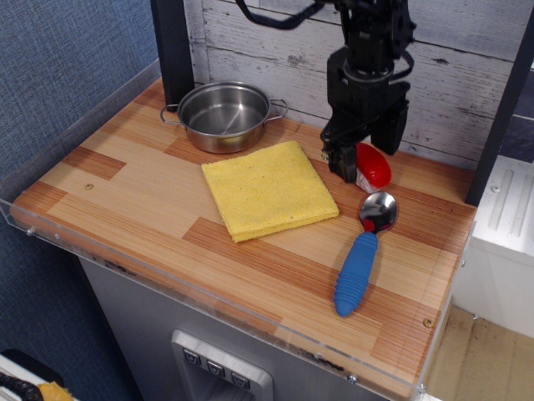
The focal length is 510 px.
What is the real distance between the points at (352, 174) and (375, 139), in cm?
6.0
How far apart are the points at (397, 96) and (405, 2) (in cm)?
10.3
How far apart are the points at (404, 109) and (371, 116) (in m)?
0.045
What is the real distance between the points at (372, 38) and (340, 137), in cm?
9.1
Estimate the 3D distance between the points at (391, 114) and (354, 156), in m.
0.056
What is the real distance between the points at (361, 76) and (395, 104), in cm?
7.3
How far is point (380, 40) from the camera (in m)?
0.372
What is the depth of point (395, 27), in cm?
35.9
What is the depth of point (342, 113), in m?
0.440
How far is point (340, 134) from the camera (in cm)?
42.3
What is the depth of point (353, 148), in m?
0.436
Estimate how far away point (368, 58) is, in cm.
38.9
